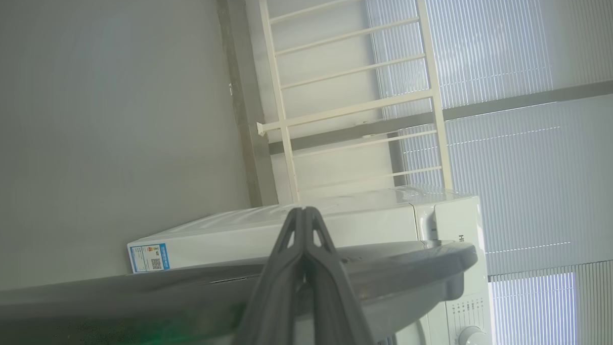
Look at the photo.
What is the direct line distance between the plain pale wall at (103,121) and the white railing at (351,110) in cm? No need to be exact. -> 93 cm.
Depth to the plain pale wall at (103,121), please. (Unit: cm) No need to be exact. -> 59 cm.
Find the distance between the white railing at (351,110) and the camera. (Unit: cm) No need to be exact. -> 117 cm.
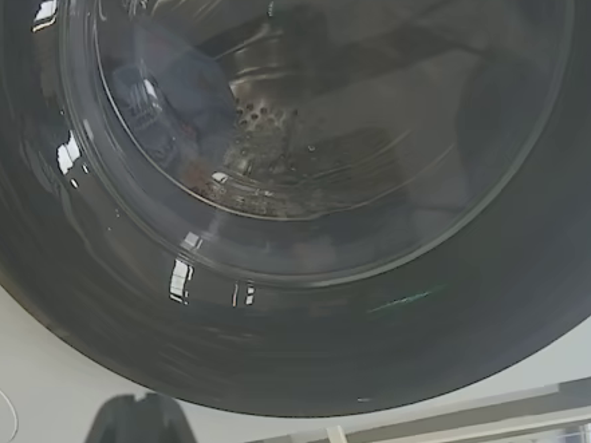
What is the direct line distance between pixel (540,54) and pixel (504,220) in cm? No need to be exact. -> 10 cm.
Depth to pixel (504,220), please. (Unit: cm) No need to be exact. -> 43 cm.
Find the distance between pixel (397,206) and the camera. (Unit: cm) No need to be exact. -> 46 cm.
